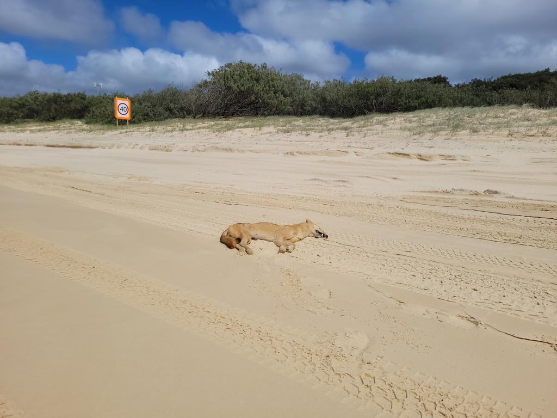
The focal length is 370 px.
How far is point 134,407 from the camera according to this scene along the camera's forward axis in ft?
7.80

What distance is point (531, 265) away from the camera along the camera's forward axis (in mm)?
4398

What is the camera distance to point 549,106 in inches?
694

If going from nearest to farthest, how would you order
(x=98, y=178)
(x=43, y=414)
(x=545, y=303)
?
1. (x=43, y=414)
2. (x=545, y=303)
3. (x=98, y=178)

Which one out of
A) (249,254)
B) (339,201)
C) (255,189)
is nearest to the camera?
(249,254)

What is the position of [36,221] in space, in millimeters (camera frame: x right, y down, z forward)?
(-4194, 221, 6395)

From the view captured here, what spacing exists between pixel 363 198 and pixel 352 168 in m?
2.86

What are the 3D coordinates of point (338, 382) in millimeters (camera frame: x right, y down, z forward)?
(420, 1225, 2605)

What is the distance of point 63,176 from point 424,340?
11.8m

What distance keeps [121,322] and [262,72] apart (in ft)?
100.0

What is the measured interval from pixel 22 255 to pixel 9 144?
22.0m

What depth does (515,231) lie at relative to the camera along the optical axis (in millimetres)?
5465

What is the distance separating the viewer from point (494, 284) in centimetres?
400

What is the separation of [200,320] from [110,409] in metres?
1.11

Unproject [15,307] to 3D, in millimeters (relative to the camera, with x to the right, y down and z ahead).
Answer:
(-2543, 954, 3572)

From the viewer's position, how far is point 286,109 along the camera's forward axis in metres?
27.0

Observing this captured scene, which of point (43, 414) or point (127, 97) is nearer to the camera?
point (43, 414)

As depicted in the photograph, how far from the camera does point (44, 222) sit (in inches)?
249

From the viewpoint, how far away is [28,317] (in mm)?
3406

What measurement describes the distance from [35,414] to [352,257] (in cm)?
363

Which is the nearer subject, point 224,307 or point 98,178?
point 224,307

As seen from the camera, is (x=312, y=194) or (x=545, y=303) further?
(x=312, y=194)

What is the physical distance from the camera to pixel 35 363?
2.75 m
